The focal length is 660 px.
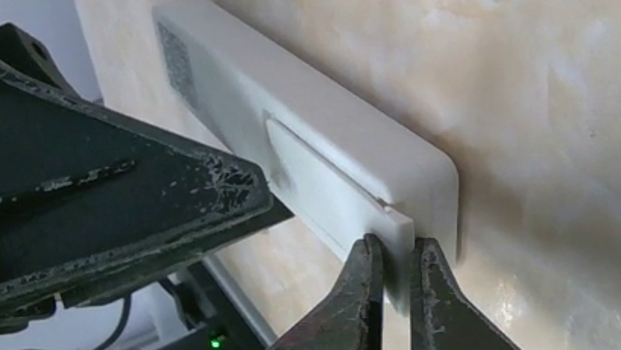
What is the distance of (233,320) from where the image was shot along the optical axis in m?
0.386

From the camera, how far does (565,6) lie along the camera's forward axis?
0.102 m

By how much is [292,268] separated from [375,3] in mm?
153

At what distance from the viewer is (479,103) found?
0.431 feet

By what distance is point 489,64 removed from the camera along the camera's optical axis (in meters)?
0.124

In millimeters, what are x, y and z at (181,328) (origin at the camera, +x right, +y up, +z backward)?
(-87, -106, -478)

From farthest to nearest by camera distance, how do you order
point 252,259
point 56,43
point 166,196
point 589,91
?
point 56,43 → point 252,259 → point 166,196 → point 589,91

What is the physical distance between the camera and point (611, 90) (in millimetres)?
99

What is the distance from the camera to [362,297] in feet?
0.343

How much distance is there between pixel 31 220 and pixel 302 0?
92 mm

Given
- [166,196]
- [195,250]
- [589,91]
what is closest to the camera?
[589,91]

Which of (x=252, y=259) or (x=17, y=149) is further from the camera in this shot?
(x=252, y=259)

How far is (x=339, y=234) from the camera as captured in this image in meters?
0.163

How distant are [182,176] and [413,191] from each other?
71mm

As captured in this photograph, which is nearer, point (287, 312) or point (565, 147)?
point (565, 147)

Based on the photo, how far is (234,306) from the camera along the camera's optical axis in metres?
0.392

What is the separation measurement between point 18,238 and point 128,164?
33mm

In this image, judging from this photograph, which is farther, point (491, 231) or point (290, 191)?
point (290, 191)

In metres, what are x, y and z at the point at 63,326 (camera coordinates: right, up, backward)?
(-0.239, -0.149, -0.697)

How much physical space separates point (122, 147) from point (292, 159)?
0.151 feet

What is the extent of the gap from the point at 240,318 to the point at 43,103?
223mm

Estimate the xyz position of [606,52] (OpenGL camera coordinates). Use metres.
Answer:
(0.047, 0.020, -0.098)

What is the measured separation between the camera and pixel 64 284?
180 mm
